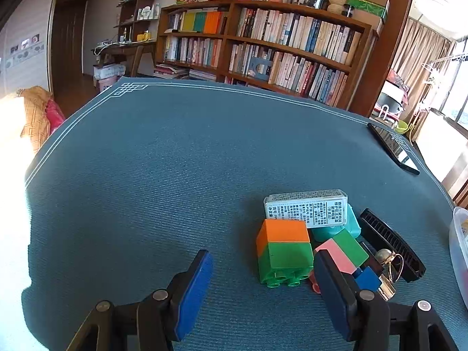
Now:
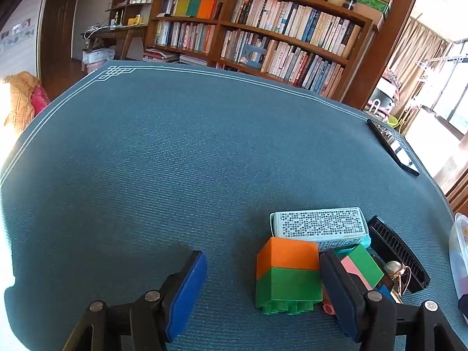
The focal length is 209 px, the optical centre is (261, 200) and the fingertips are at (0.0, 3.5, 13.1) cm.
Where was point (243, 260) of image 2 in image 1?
[243, 242]
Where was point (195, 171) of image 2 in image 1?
[202, 173]
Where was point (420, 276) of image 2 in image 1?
[414, 265]
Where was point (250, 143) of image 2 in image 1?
[251, 148]
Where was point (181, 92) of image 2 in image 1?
[191, 106]
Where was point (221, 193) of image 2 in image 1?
[224, 190]
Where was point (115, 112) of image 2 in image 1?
[130, 125]
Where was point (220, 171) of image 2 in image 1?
[223, 172]
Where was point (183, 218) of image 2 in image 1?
[191, 210]
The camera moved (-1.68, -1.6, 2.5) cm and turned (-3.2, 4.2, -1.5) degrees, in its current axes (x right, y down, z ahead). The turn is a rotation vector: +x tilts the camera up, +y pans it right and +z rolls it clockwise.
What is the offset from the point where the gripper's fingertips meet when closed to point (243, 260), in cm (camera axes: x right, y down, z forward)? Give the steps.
Match in image 1: (243, 242)
Lens distortion: too large to triangulate
Depth by eye ≈ 13.6 cm
Right of the camera = (x - centre x) × depth / focal length = (243 - 261) × 13.6 / 209 = -1.2 cm
Down from the camera = (y - centre y) × depth / focal length = (260 - 200) × 13.6 / 209 = 3.9 cm
From the fingertips = (right, down, depth) - fingertips = (-1.2, 3.9, 13.6) - (0.0, 3.5, 13.1) = (-1.2, 0.4, 0.5) cm
Would closing now pinch that exact spot? yes
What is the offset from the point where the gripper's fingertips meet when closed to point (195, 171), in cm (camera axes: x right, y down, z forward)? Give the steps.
Match in image 1: (202, 173)
Lens distortion: small
Without the rotation = (202, 173) rotated by (3.2, -4.2, 1.5) degrees = (185, 158)
Parallax in y = 158 - 171 = -13 px
Pixels from centre = 158 - 200 = -42 px
Depth = (focal length × move down - pixels from centre × move ahead) / parallax = (209 × (-1.6) - (-42) × 2.5) / (-13) = (-334.4 - (-105)) / (-13) = -229.4 / (-13) = 17.6 cm
Right of the camera ≈ -5.8 cm
Down from the camera ≈ -2.5 cm
From the fingertips = (right, down, depth) - fingertips = (-5.8, -2.5, 17.6) - (0.0, 3.5, 13.1) = (-5.8, -6.0, 4.5) cm
Would closing now pinch that exact spot? no
